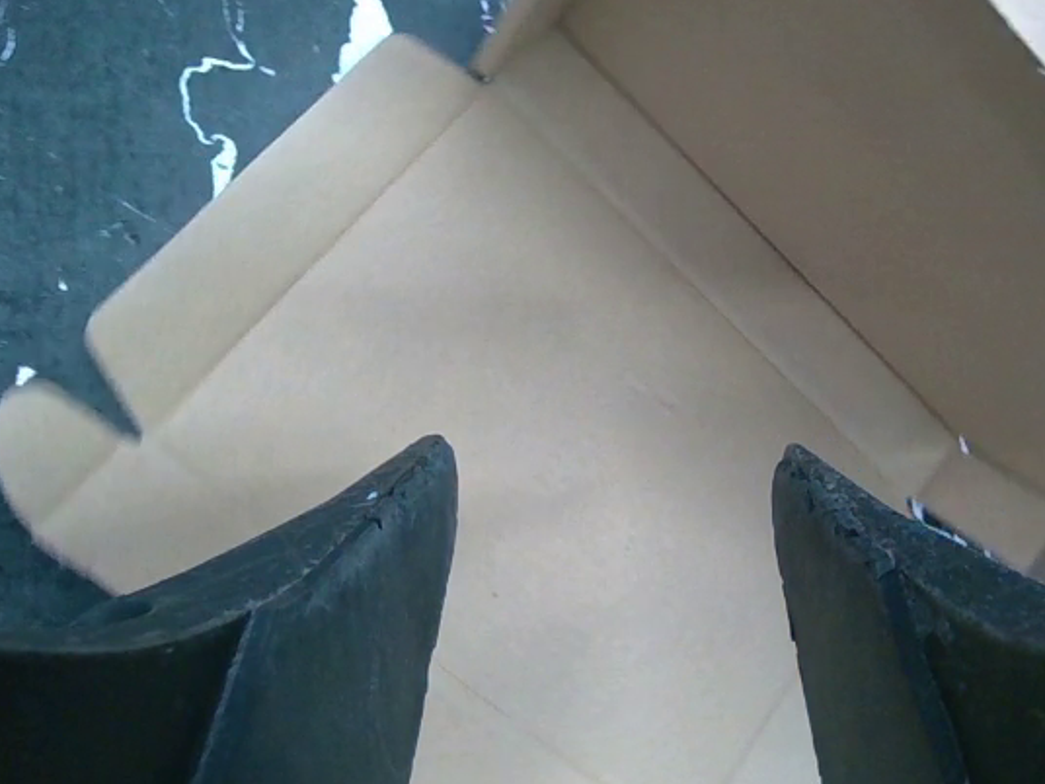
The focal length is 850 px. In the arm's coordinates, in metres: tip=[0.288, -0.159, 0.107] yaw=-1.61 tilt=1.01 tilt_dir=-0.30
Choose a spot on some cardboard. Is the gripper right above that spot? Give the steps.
Cardboard: pixel (819, 199)
Spot straight below the gripper: (490, 442)
Gap right in the image ≈ 0.072 m
Gap up in the image ≈ 0.063 m
Image right, in the arm's axes = (cos(yaw), sin(yaw)) = (cos(-1.61), sin(-1.61)) = (-0.039, -0.999)
Image up, in the arm's axes = (-sin(yaw), cos(yaw)) = (0.999, -0.039)
Move = gap right × image right + gap up × image up = 0.072 × (-0.039, -0.999) + 0.063 × (0.999, -0.039) = (0.060, -0.074) m
New position = tip + move = (0.288, -0.159) + (0.060, -0.074) = (0.348, -0.233) m
Distance to move = √(0.060² + (-0.074)²) = 0.095 m
Lined up (within 0.02 m)? 0.095 ≥ 0.02, so no
